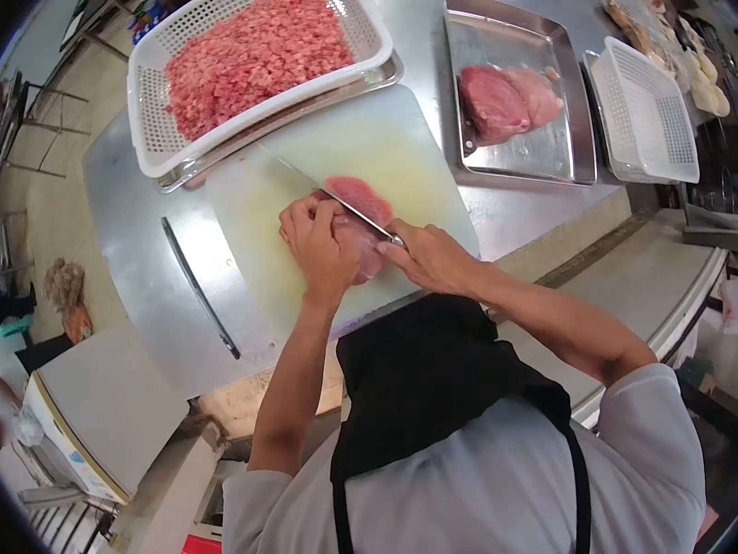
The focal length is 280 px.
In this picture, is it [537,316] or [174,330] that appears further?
[174,330]

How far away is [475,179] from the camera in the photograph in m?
0.468

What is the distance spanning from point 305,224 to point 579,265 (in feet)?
4.881

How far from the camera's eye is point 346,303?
0.494m

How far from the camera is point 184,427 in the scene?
121.1 centimetres

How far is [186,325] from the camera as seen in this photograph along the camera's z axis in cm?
48.8

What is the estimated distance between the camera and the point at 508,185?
469 millimetres

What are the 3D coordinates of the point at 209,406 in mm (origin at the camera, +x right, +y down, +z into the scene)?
(-1043, 847, 1495)

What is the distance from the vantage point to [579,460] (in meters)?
0.128

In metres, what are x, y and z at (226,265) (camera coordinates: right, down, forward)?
(-0.263, -0.020, 0.474)

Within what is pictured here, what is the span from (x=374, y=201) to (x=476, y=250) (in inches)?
7.60

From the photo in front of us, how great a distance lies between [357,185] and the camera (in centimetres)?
42.3

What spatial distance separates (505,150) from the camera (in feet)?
1.487

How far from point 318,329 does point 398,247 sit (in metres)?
0.149

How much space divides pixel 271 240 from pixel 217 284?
0.481 ft

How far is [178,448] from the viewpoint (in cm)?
108.7

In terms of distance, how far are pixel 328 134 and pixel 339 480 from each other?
45.5 centimetres

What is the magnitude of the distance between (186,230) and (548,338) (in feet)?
1.999

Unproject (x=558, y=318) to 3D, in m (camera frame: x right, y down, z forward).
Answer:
(0.207, 0.048, 0.259)
